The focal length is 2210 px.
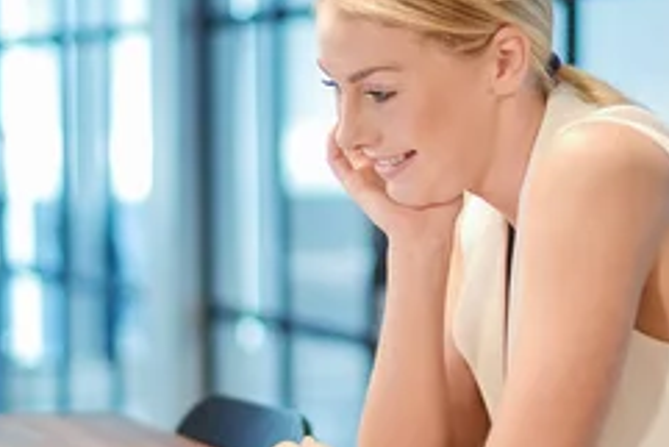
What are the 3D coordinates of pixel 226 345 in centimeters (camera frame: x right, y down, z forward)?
(-33, 37, 669)

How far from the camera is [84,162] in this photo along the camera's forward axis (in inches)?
317

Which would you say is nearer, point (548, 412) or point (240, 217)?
point (548, 412)

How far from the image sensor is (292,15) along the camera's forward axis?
6.11m

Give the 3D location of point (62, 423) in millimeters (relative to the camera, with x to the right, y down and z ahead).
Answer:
(-369, 271, 3023)

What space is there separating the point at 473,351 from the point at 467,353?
10mm

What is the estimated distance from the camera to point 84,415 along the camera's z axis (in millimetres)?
3159

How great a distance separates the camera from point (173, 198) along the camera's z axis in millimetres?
6705

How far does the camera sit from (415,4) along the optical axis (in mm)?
2092

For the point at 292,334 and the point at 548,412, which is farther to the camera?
the point at 292,334

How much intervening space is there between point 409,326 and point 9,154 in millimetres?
6813

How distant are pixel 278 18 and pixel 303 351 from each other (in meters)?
0.93

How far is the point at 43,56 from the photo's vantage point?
8.51 m

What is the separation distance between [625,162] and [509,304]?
297mm

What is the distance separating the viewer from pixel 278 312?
6.27 meters

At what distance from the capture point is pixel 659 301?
6.65 ft

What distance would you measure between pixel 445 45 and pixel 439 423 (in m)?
0.44

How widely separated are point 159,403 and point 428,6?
4.94m

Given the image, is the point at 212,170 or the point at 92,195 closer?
the point at 212,170

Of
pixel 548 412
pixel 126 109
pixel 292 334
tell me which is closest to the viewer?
pixel 548 412

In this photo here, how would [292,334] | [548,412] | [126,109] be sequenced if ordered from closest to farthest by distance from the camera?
1. [548,412]
2. [292,334]
3. [126,109]

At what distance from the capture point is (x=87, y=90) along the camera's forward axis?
7982 mm

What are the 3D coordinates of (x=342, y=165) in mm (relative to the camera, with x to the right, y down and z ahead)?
(9, -64, 2426)
